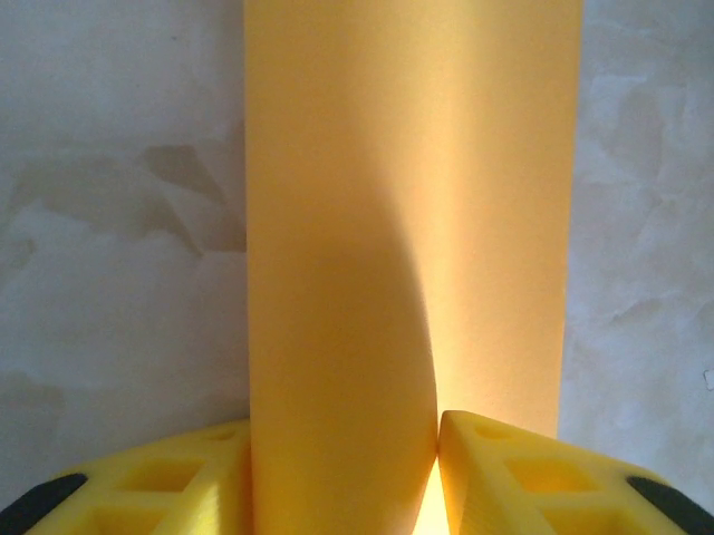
Query: Between the spot at pixel (x=586, y=388) and the spot at pixel (x=186, y=97), which is nearer the lens?
a: the spot at pixel (x=186, y=97)
b: the spot at pixel (x=586, y=388)
Result: a
Query: How far away does the spot at pixel (x=311, y=473) sit from the point where this was shot?
a: 0.075 metres
b: 0.049 metres
Result: a
Query: Pick the nearer of the spot at pixel (x=527, y=351) and the spot at pixel (x=49, y=28).
a: the spot at pixel (x=527, y=351)
b: the spot at pixel (x=49, y=28)
Result: b
Query: How far apart are the spot at pixel (x=204, y=20) and the spot at pixel (x=647, y=359) in real space, point to point?
a: 0.147 metres
b: 0.101 metres
Result: a
Query: what depth is the spot at pixel (x=204, y=20) at
a: 0.112 metres
b: 0.078 metres
Result: b
Query: Is distance camera to the spot at pixel (x=647, y=359) smaller than 0.2 metres?
a: Yes
b: No
Result: a
